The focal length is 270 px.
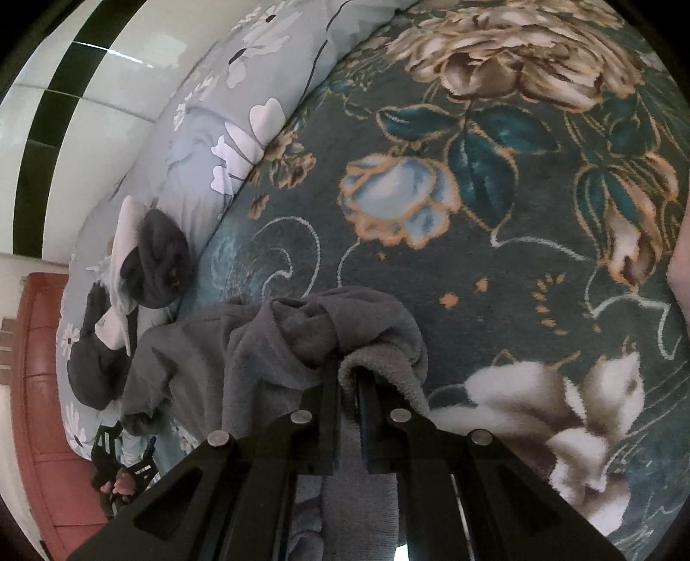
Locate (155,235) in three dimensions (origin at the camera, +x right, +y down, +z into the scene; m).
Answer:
(-0.233, -0.077, 0.260)

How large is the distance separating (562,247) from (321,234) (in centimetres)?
15.3

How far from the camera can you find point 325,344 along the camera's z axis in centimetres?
12.2

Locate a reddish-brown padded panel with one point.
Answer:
[43, 388]

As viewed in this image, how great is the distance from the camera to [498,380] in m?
0.112

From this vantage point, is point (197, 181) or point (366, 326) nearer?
point (366, 326)

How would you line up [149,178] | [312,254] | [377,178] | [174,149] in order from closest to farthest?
[377,178]
[312,254]
[174,149]
[149,178]

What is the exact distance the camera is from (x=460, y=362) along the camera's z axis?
12.5cm

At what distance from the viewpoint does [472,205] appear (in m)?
0.126

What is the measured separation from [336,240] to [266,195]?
101 mm

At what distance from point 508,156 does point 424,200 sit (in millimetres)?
59

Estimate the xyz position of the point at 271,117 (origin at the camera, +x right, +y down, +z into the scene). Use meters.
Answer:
(-0.070, -0.172, 0.205)

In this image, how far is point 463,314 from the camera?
127 millimetres

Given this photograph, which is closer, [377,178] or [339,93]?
[377,178]

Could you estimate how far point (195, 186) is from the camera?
0.848 feet

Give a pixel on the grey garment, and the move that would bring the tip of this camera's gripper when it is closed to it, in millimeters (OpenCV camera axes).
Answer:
(276,345), offset (-34, -14, -5)

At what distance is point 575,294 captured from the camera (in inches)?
3.65

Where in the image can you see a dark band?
[47, 112]

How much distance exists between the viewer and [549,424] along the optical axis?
0.093m

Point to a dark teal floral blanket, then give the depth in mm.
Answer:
(495, 268), 118 mm

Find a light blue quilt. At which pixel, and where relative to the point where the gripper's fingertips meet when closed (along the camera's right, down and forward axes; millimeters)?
[202, 143], offset (-175, -225, 121)

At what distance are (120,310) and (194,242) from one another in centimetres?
19.1
